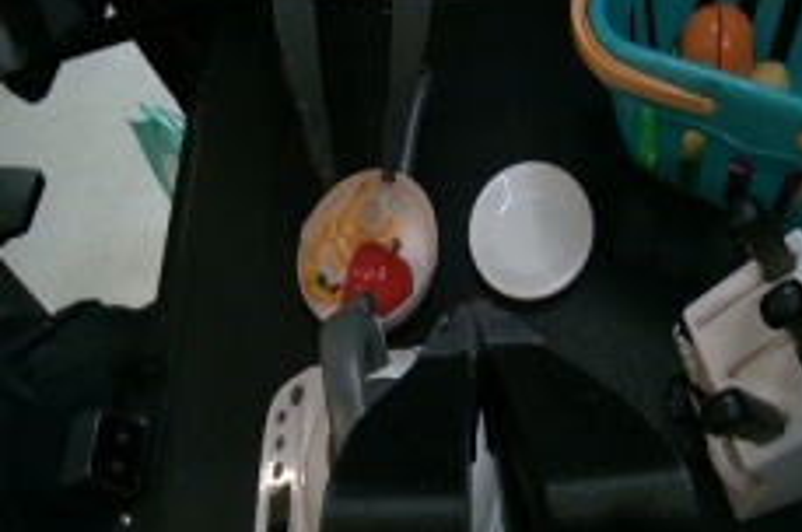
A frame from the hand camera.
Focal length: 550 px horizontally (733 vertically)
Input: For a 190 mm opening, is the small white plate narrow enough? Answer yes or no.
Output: yes
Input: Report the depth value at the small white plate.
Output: 461 mm
